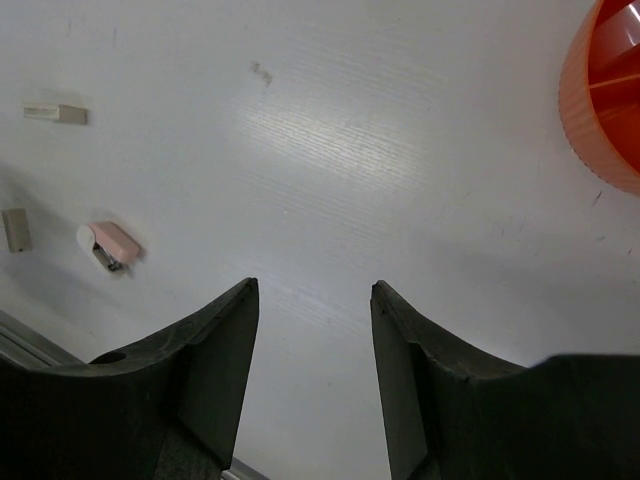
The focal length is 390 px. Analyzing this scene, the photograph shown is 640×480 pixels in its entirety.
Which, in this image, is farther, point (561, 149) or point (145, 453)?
point (561, 149)

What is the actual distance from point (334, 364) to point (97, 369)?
1.030 feet

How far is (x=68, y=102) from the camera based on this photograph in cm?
42.7

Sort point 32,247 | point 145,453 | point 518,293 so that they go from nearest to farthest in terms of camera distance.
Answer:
point 145,453 → point 518,293 → point 32,247

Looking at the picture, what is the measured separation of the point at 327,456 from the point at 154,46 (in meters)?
0.43

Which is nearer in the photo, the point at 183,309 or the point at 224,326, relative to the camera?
the point at 224,326

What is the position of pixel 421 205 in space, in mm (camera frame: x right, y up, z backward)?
(74, 25, -314)

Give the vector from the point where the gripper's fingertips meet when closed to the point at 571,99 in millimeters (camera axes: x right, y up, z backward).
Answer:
(143, 97, -70)

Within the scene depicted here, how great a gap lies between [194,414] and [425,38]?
0.30m

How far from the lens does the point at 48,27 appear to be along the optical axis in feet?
1.38

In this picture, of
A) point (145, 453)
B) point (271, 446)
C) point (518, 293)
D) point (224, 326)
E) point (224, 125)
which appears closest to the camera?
point (145, 453)

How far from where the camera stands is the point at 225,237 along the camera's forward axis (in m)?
0.38

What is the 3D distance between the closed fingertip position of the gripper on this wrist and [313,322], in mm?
221

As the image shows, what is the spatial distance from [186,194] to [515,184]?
0.976ft

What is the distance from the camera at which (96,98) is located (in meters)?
0.41

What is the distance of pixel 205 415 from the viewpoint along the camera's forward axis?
0.09 m

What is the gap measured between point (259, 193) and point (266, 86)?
0.310ft

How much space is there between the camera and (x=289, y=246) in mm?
359

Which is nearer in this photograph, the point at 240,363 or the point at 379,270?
the point at 240,363

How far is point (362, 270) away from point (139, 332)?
274 millimetres

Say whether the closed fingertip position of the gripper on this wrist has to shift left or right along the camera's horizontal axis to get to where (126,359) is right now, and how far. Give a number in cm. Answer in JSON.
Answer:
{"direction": "left", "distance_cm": 3.3}

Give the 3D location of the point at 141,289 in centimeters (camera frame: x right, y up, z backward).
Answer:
(-20.6, -5.7, -42.9)

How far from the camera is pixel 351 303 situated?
0.35m

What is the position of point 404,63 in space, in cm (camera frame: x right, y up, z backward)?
(5.9, 13.5, -30.3)

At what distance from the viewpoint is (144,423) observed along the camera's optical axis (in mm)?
61

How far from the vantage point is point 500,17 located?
0.28 metres

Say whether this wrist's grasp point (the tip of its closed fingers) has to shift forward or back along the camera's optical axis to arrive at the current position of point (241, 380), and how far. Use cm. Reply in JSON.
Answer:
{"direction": "back", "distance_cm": 2.5}
